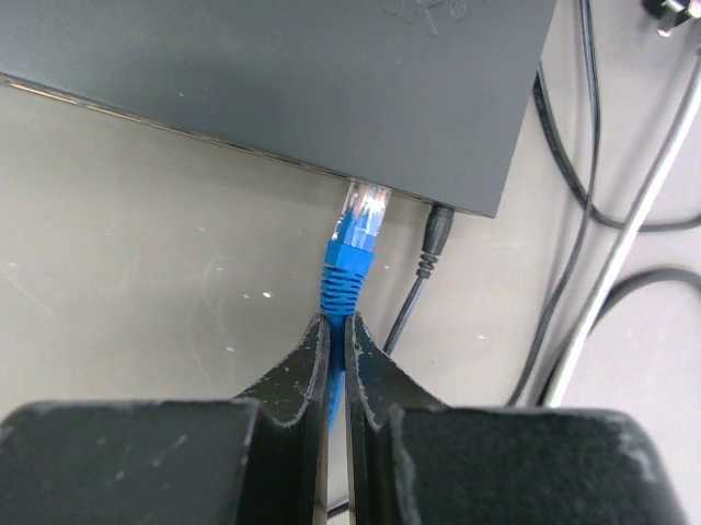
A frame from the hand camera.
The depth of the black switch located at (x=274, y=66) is 10.5 cm.
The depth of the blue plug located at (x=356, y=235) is 13.3 cm.
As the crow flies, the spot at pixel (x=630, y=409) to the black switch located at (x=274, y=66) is 28.3 cm.
